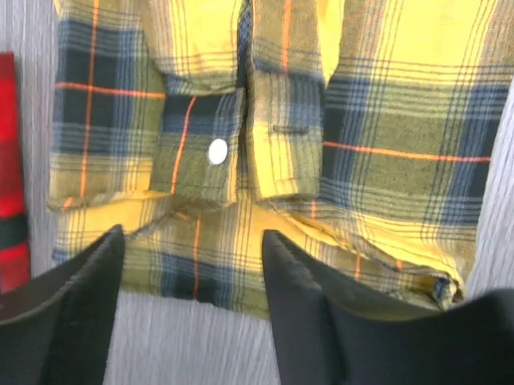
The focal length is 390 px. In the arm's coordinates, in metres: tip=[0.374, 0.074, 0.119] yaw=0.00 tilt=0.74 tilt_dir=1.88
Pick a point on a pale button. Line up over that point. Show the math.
Pale button: at (217, 152)
Where the gripper would land: (225, 205)
Gap right in the image ~ -0.004 m
Gap up in the image ~ 0.027 m
Image right, in the arm's axes = (cos(yaw), sin(yaw)) = (cos(0.00), sin(0.00)) = (1.000, 0.000)
Image up, in the arm's axes = (-sin(yaw), cos(yaw)) = (0.000, 1.000)
Move = gap right * image right + gap up * image up = -0.004 * (1.000, 0.000) + 0.027 * (0.000, 1.000) = (-0.004, 0.027) m
Target = tip + move = (0.374, 0.074) + (-0.004, 0.027) = (0.370, 0.101) m
Length of the move = sqrt((-0.004)**2 + 0.027**2) = 0.027 m
Lined up to begin with (within 0.02 m)? 0.027 >= 0.02, so no
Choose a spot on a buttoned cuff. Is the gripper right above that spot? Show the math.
Buttoned cuff: at (195, 165)
Where the gripper would land: (225, 205)
Gap right in the image ~ -0.016 m
Gap up in the image ~ 0.020 m
Image right, in the arm's axes = (cos(yaw), sin(yaw)) = (cos(0.00), sin(0.00)) = (1.000, 0.000)
Image up, in the arm's axes = (-sin(yaw), cos(yaw)) = (0.000, 1.000)
Move = gap right * image right + gap up * image up = -0.016 * (1.000, 0.000) + 0.020 * (0.000, 1.000) = (-0.016, 0.020) m
Target = tip + move = (0.374, 0.074) + (-0.016, 0.020) = (0.358, 0.094) m
Length of the move = sqrt((-0.016)**2 + 0.020**2) = 0.026 m
Lined up (within 0.02 m)? 0.026 >= 0.02, so no
